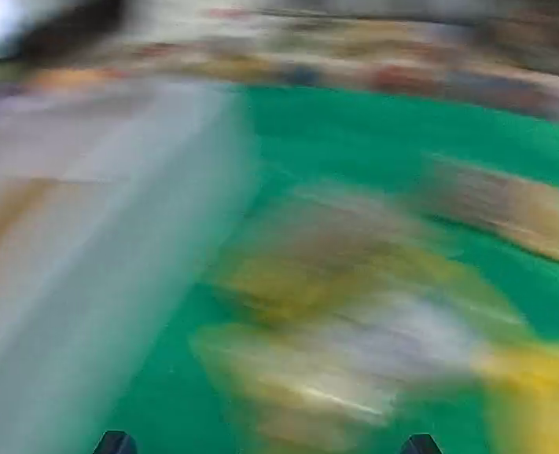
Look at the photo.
> what depth is pixel (153, 433) at
[metres] Roughly is fine. Format: JSON
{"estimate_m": 0.26}
> How far from the camera would you say pixel (491, 165) is in metres? Roughly is fine. Format: JSON
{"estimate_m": 0.44}
> What's the distance from my viewpoint to pixel (326, 31) in metres? Roughly is fine. Format: JSON
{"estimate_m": 1.16}
> what depth is pixel (66, 422) at
[metres] Roughly is fine. Format: JSON
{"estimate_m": 0.27}
> Pixel (556, 209) and pixel (119, 199): which one is nearer to the camera? Format: JSON
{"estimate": "pixel (119, 199)"}
> From pixel (22, 137), how far is pixel (119, 199) in metres? Roughly is fine. Format: JSON
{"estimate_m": 0.30}
> Please estimate how far pixel (491, 165) lies from pixel (153, 433). [metres] Roughly is fine. Format: JSON
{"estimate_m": 0.38}
> What distance is there between pixel (556, 209) and pixel (66, 422) in metres? Roughly is fine. Format: JSON
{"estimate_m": 0.42}
